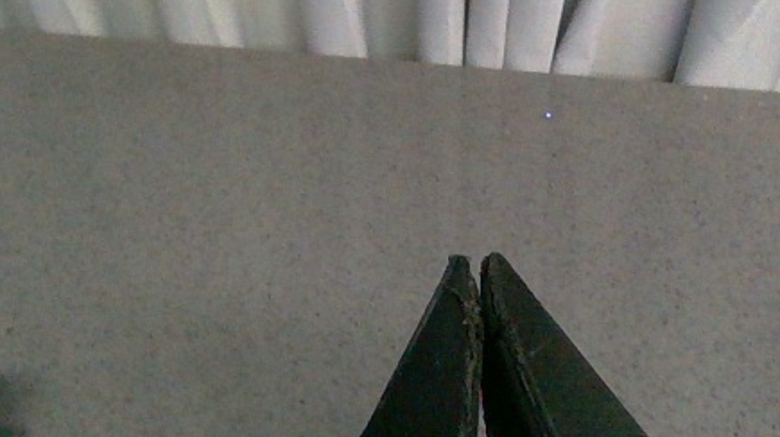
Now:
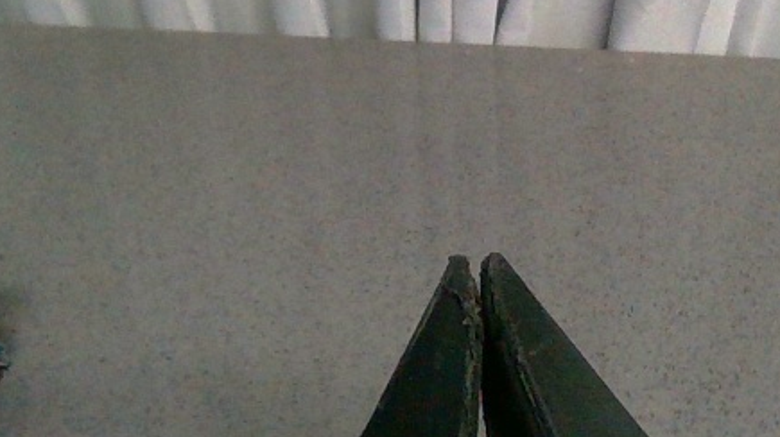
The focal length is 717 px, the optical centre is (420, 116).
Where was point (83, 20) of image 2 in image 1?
[97, 30]
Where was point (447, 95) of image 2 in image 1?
[503, 135]
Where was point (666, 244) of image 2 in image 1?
[769, 338]
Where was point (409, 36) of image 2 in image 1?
[456, 60]
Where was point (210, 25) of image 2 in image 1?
[236, 41]
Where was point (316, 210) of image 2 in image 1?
[366, 280]
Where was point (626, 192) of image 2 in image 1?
[716, 267]
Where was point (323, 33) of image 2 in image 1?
[361, 53]
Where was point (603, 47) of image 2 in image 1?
[670, 80]
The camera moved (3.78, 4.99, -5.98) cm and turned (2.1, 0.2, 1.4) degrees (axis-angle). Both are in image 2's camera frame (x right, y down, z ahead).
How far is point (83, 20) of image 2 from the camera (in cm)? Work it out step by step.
Match in image 1: (97, 30)
Lens distortion: small
Without the rotation = (97, 30) rotated by (-2.1, -0.2, -1.4) degrees = (93, 64)
Parallax in y = 64 - 20 = 44 px
Pixels from centre = 64 - 116 = -52 px
Depth = (focal length × move down - pixels from centre × move ahead) / parallax = (717 × 4.99 - (-52) × (-5.98)) / 44 = (3577.83 - 310.96) / 44 = 3266.87 / 44 = 74.2 cm
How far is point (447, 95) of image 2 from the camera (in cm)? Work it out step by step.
Match in image 1: (503, 135)
Lens distortion: small
Without the rotation = (503, 135) rotated by (-2.1, -0.2, -1.4) degrees = (501, 159)
Parallax in y = 159 - 95 = 64 px
Pixels from centre = 159 - 116 = 43 px
Depth = (focal length × move down - pixels from centre × move ahead) / parallax = (717 × 4.99 - 43 × (-5.98)) / 64 = (3577.83 - (-257.14)) / 64 = 3834.97 / 64 = 59.9 cm
